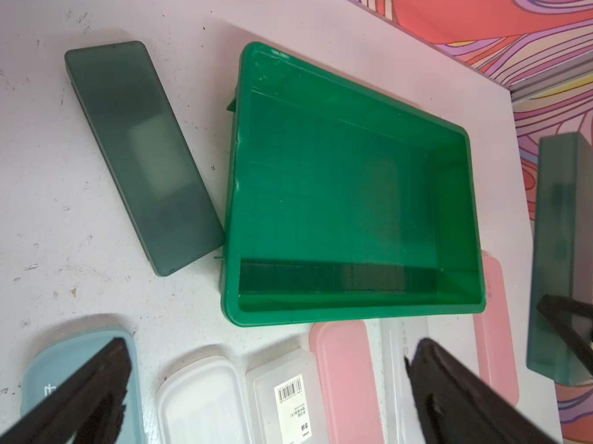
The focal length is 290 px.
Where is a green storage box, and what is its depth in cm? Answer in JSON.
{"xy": [353, 222], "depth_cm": 38.4}
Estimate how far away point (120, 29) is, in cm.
29.0
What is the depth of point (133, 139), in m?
0.26
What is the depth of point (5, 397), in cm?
20.8
